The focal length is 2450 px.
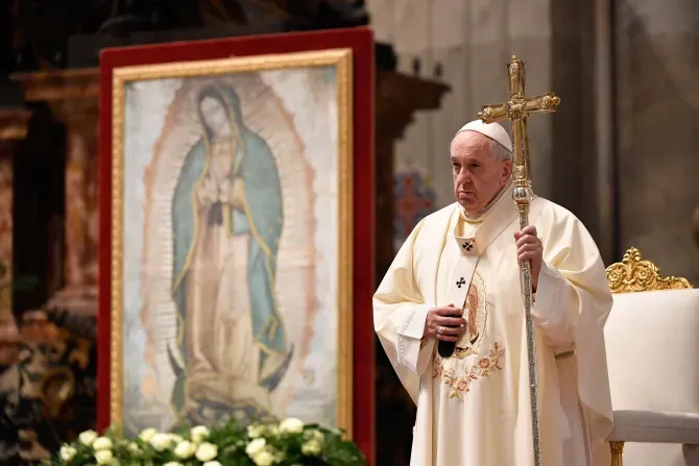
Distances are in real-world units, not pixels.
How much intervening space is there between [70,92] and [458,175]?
6629 mm

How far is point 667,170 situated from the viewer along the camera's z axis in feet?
38.5

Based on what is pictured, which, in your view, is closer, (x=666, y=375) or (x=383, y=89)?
(x=666, y=375)

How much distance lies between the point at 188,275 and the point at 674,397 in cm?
427

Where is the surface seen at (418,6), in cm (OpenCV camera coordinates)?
(37, -122, 1315)

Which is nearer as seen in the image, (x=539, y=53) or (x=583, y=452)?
(x=583, y=452)

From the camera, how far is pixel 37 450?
14.5 metres

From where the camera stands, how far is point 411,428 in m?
13.0

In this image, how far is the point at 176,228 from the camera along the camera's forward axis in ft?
45.5

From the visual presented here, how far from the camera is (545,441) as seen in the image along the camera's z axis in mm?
7941

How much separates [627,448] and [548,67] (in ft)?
9.03

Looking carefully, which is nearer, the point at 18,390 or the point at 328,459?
the point at 328,459

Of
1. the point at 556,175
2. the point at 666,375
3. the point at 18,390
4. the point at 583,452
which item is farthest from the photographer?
the point at 18,390

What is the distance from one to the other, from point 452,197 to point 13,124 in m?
3.29

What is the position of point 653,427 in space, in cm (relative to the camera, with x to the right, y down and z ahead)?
(111, 71, 896)

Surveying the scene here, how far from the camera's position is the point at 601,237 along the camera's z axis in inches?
471

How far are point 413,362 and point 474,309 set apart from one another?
0.27 metres

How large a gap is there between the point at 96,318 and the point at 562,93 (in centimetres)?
352

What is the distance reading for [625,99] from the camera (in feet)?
39.4

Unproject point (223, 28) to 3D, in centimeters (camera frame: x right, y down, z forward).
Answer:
(-72, -117, 1398)

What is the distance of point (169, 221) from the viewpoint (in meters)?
13.9

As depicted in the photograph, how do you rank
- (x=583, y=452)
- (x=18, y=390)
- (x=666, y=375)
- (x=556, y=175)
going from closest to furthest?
(x=583, y=452) → (x=666, y=375) → (x=556, y=175) → (x=18, y=390)

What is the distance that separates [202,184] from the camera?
13.8 metres
